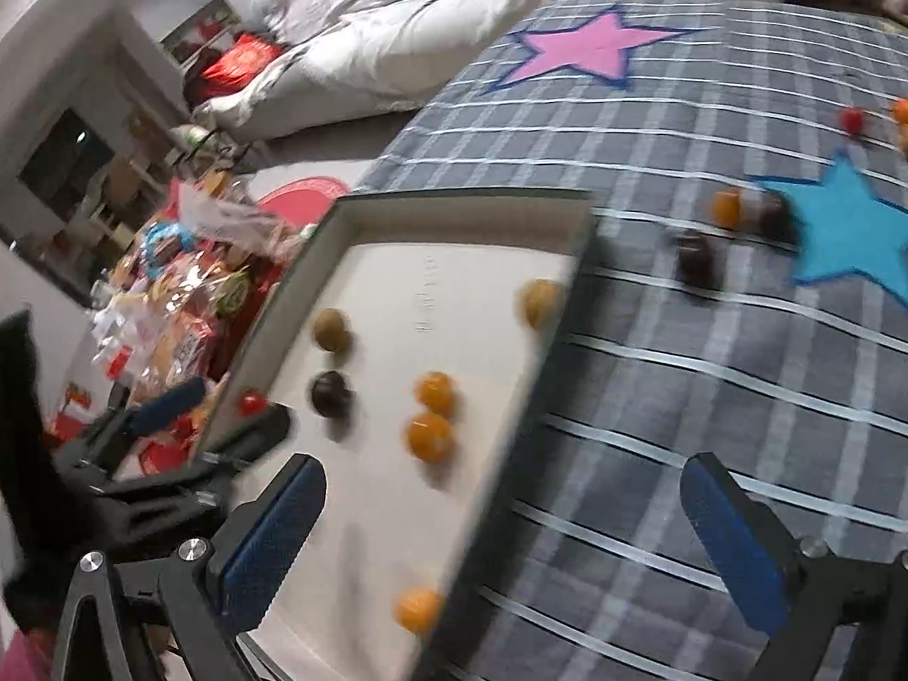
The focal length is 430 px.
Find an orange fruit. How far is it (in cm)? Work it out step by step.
Location: (428, 437)
Endpoints: (410, 421), (449, 455)
Span in pixels = sqrt((449 - 410)**2 + (455 - 421)**2) = 52 px
Real span ~ 2.4 cm
Depth = focal length * real span / span in pixels = 430 * 2.4 / 52 = 19.8 cm
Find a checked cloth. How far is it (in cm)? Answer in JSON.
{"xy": [751, 417], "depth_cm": 16.0}
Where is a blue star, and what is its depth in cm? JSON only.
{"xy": [850, 231], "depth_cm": 17.6}
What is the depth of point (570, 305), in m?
0.203
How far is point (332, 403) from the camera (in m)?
0.224
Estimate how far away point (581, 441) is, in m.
0.185
